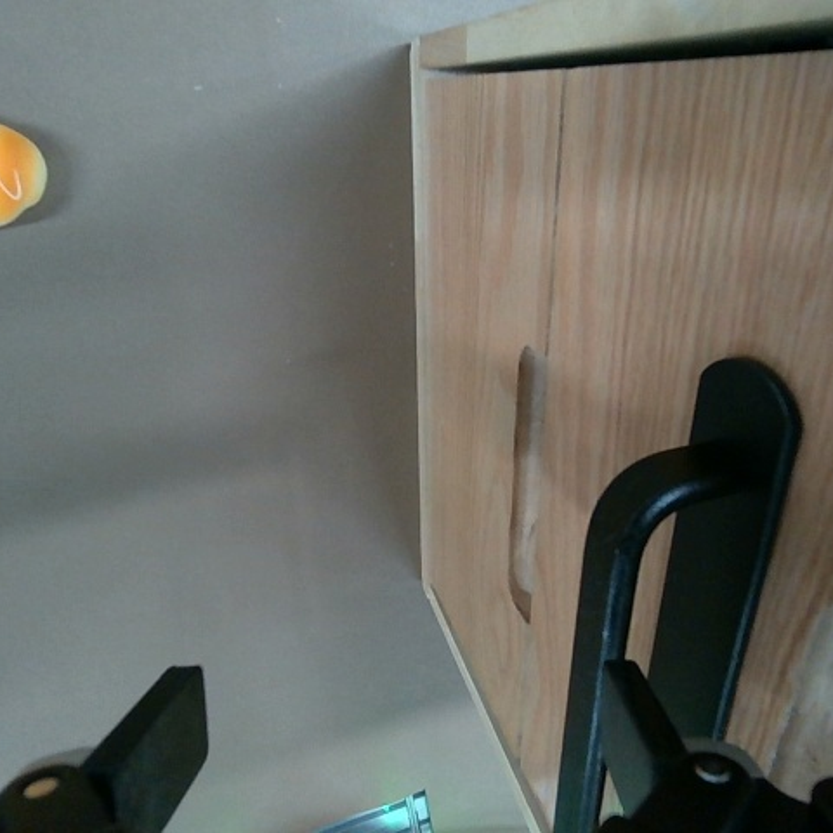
Report the horizontal and vertical correction that brings the gripper in line with the top drawer seen at (722, 295).
=> right by 0.072 m and up by 0.083 m
